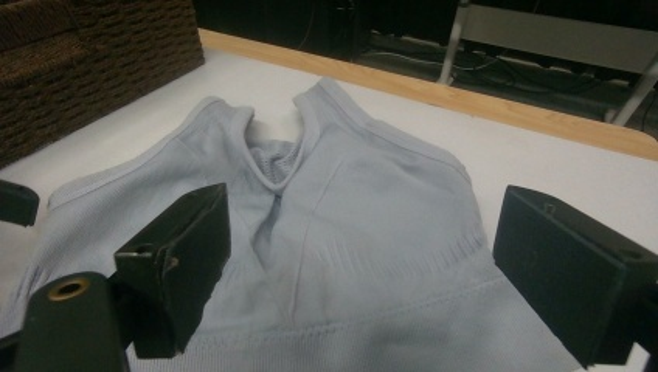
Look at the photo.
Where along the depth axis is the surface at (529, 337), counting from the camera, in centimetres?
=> Maybe 20.4 centimetres.
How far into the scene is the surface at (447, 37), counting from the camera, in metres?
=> That's 2.014 metres.
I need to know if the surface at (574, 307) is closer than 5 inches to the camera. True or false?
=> true
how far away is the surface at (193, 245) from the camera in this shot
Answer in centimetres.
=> It's about 7.3 centimetres away.
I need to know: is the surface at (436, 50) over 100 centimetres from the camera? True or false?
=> true
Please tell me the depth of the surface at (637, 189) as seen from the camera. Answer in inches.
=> It's about 11.7 inches away.
